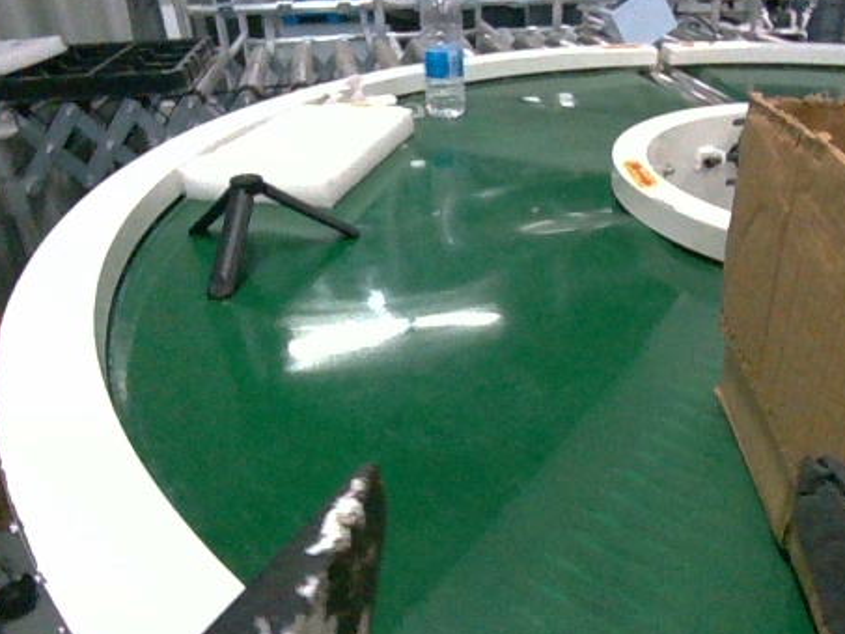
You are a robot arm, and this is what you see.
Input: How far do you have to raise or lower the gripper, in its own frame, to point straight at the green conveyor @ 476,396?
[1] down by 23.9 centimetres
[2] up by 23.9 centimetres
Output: 1
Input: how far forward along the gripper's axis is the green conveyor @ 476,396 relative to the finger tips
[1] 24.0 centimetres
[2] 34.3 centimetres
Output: 2
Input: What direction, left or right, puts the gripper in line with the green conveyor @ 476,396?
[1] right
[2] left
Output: 2
